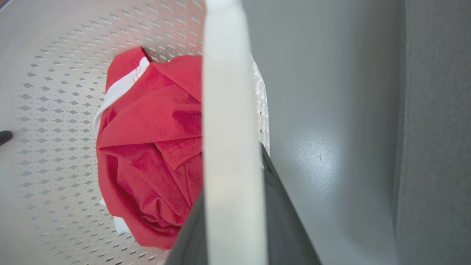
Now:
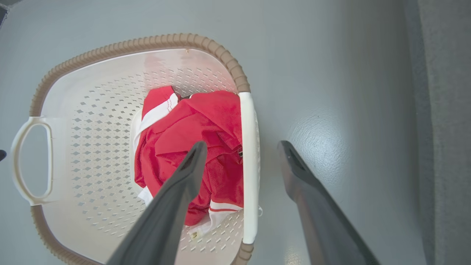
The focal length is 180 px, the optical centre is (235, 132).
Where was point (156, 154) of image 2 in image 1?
moved
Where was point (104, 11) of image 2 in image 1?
out of view
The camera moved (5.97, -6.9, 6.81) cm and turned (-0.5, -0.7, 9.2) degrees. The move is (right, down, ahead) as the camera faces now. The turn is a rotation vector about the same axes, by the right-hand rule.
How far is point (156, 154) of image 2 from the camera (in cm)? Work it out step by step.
In image 1: it moved, so can't triangulate
Depth ≈ 20.9 cm
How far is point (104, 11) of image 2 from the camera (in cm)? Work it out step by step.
In image 1: out of view, so can't triangulate
Depth ≈ 39.2 cm
